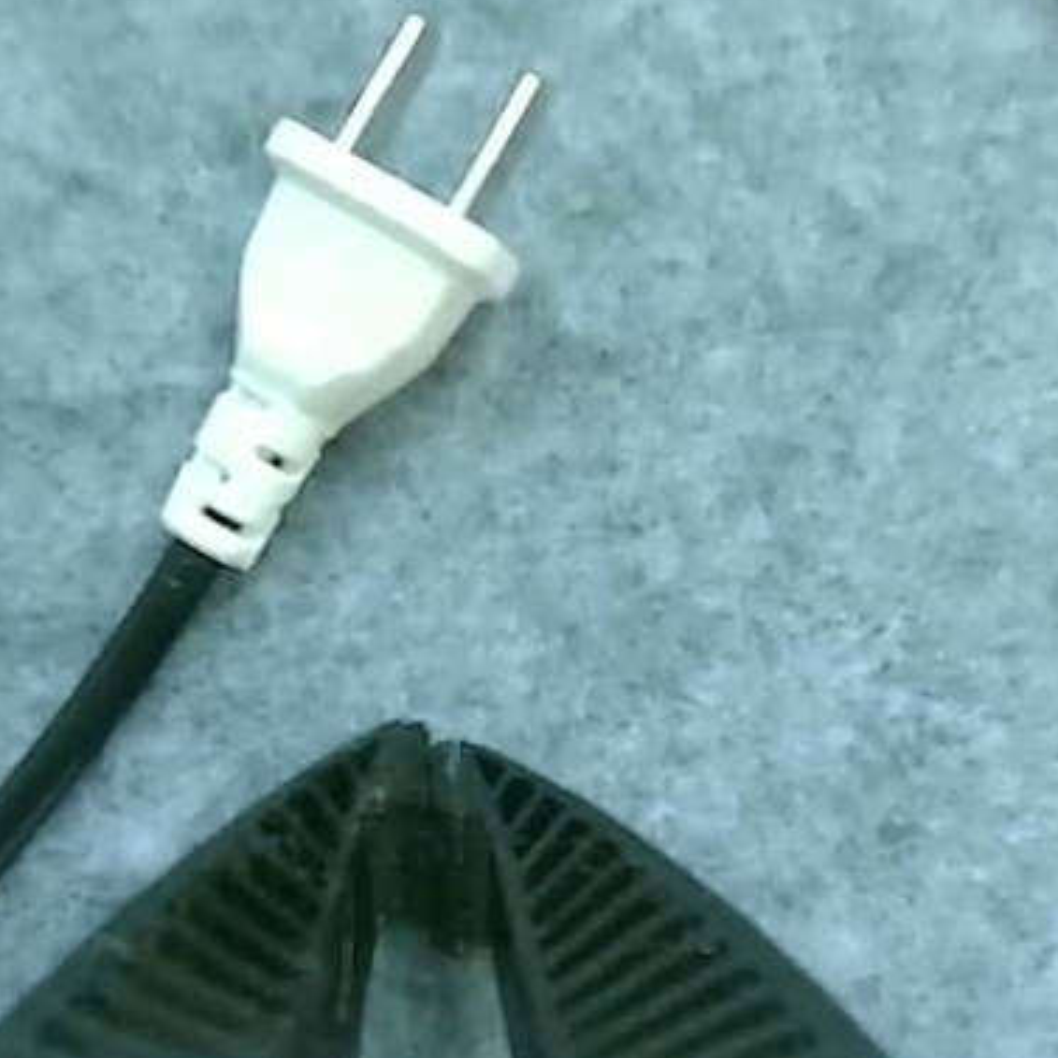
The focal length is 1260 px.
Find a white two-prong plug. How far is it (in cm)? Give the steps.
Position in the image: (369, 270)
Edge pixels: (243, 269), (456, 329)
Size in pixels = √((456 - 243)² + (329 - 269)²) = 221 px
True size ≈ 2.0 cm
Depth = focal length × true size / size in pixels = 1260 × 2.0 / 221 = 11.4 cm
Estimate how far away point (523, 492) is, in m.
0.125
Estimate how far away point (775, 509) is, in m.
0.126
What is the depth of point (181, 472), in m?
0.118
